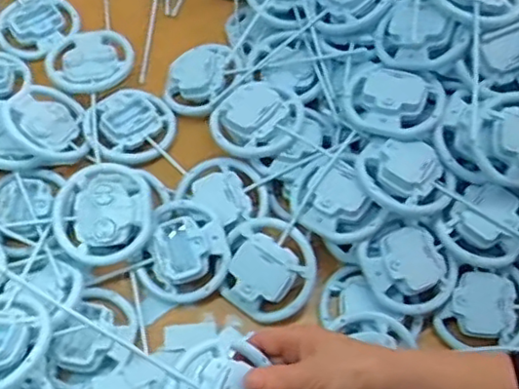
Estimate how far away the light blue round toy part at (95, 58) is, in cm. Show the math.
Edges: (44, 62), (134, 62)
Physical span ≈ 11.0 cm
Span in pixels = 134 − 44 = 90 px
Focal length ≈ 620 px
Depth = focal length × physical span / span in pixels = 620 × 11.0 / 90 = 75.8 cm
